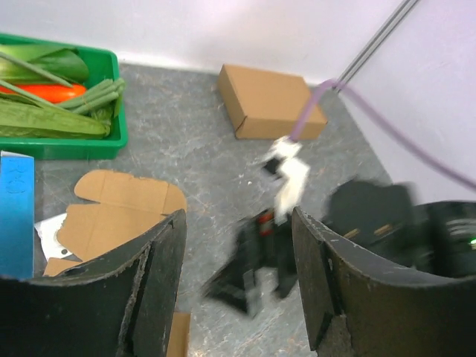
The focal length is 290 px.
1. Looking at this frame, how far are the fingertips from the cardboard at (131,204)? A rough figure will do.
40 cm away.
